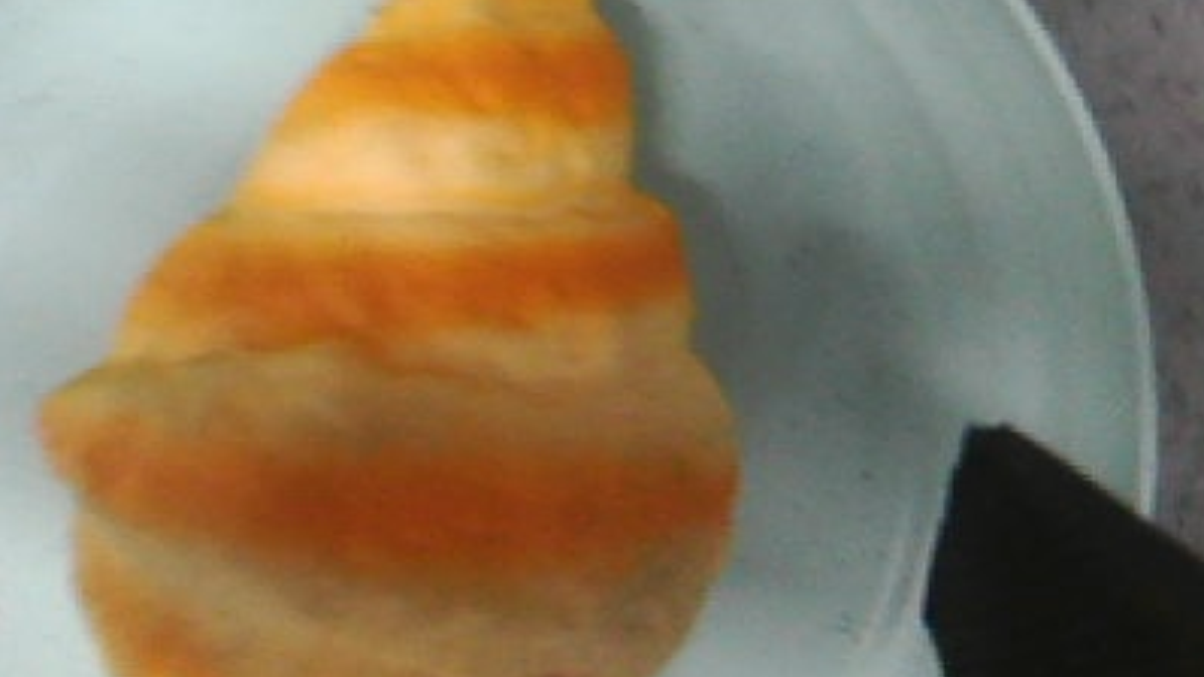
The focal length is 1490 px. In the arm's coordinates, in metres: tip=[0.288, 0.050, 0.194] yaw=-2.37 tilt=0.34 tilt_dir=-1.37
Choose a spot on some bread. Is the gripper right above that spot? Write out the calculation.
Bread: pixel (394, 448)
Spot straight below the gripper: (415, 392)
Offset right in the picture ≈ -0.003 m
Offset up in the picture ≈ -0.006 m
Picture right, in the arm's axes = (cos(yaw), sin(yaw)) = (cos(-2.37), sin(-2.37)) = (-0.717, -0.697)
Picture up, in the arm's axes = (-sin(yaw), cos(yaw)) = (0.697, -0.717)
Move = offset right × picture right + offset up × picture up = -0.003 × (-0.717, -0.697) + (-0.006) × (0.697, -0.717) = (-0.002, 0.006) m
Target = tip + move = (0.288, 0.050) + (-0.002, 0.006) = (0.286, 0.056) m
Distance to move = √((-0.002)² + 0.006²) = 0.006 m
Lined up (within 0.02 m)? 0.006 < 0.02, so yes
